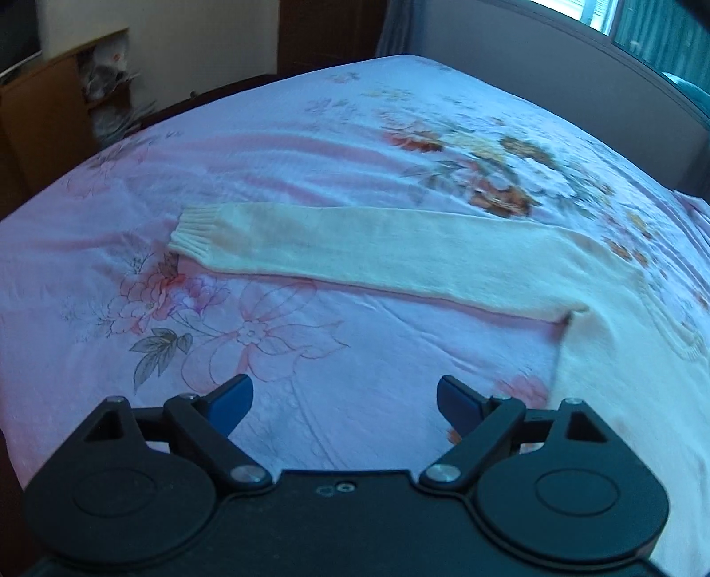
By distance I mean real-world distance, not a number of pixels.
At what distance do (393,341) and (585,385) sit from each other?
17.3cm

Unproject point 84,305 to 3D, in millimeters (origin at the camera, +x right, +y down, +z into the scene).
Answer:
(-236, 4, 228)

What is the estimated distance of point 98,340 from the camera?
0.697 ft

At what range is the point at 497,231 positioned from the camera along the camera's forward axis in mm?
343

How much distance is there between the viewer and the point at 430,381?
0.223 metres

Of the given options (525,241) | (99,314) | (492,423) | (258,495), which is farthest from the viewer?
(525,241)

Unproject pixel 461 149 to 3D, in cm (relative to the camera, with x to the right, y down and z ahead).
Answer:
(18.0, -23.7, 45.8)

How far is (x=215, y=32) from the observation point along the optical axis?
1.533m

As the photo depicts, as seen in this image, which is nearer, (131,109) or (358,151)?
(358,151)

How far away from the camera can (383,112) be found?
0.523 metres

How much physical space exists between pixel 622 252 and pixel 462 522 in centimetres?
50.8

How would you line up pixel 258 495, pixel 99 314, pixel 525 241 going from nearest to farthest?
pixel 258 495 < pixel 99 314 < pixel 525 241

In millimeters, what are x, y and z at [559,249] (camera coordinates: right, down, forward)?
(257, -62, 336)

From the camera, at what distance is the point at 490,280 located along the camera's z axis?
0.961 feet

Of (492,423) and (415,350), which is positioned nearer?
(492,423)

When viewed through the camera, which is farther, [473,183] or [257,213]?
[473,183]

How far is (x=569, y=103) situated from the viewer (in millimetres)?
1209

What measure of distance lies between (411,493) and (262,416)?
16.0 centimetres

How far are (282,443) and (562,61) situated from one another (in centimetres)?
199.1

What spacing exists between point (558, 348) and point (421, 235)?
0.173m

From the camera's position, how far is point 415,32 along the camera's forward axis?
53.30 inches

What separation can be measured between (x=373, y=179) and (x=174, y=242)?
0.236 m

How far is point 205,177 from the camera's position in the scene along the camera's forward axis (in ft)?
1.155
